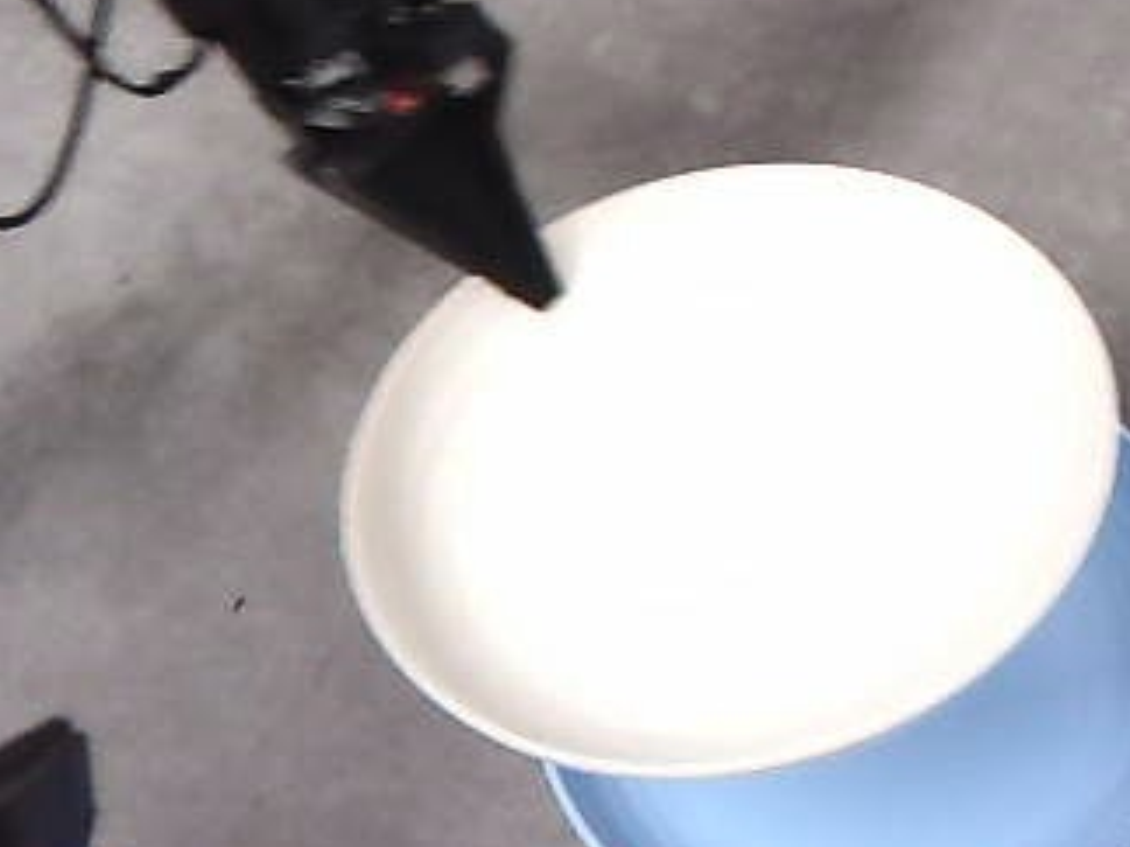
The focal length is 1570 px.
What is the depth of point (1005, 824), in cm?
43.4
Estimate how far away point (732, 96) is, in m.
0.637
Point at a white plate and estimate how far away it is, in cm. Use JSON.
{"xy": [704, 516], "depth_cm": 41.3}
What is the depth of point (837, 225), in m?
0.429
